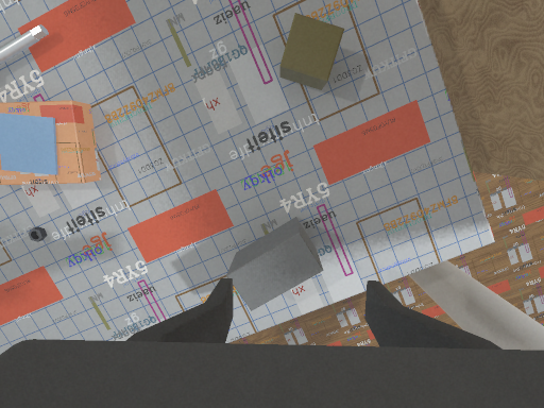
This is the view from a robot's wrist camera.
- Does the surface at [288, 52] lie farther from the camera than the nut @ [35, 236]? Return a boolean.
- false
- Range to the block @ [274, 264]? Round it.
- 24 cm or so.
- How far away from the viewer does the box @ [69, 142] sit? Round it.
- 25 cm.
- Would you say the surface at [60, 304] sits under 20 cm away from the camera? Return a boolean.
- false
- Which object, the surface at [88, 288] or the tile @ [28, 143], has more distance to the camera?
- I think the surface at [88, 288].
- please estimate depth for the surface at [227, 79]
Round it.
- Somewhere near 26 cm.
